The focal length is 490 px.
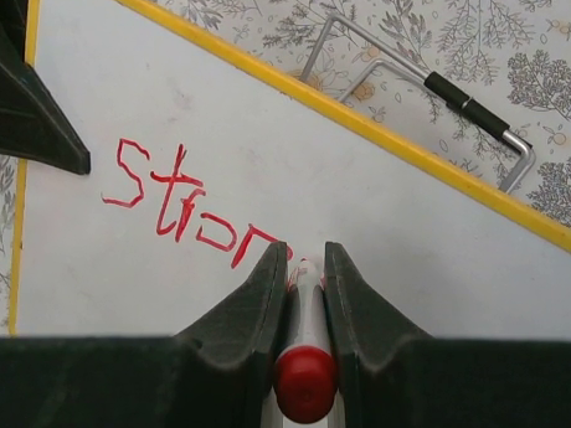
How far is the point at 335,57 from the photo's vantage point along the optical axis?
41.5cm

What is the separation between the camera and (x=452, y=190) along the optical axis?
166 millimetres

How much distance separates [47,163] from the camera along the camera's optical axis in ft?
0.83

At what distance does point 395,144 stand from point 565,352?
0.471 ft

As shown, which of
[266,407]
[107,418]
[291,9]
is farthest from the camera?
[291,9]

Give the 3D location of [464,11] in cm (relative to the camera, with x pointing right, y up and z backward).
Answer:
(15.1, 17.1, -39.4)

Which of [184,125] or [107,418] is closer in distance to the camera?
[107,418]

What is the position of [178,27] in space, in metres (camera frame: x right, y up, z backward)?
(-0.044, 0.076, -0.199)

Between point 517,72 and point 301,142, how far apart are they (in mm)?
263

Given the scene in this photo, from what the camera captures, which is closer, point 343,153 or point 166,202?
point 343,153

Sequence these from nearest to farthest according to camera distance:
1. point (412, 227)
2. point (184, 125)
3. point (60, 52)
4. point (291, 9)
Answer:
point (412, 227)
point (184, 125)
point (60, 52)
point (291, 9)

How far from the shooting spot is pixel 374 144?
0.17m

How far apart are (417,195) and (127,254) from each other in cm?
15.5

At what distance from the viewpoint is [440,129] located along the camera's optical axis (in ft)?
1.22

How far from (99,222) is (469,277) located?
0.606ft

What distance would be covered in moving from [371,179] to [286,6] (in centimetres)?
32.4

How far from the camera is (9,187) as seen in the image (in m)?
0.47

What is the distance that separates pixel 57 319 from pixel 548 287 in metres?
0.27

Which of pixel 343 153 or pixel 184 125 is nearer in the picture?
pixel 343 153

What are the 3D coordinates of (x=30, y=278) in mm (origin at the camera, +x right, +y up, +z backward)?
(-155, -39, -305)

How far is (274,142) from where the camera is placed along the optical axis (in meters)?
0.19

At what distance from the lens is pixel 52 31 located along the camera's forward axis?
0.759 ft

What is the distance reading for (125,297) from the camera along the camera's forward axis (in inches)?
10.45
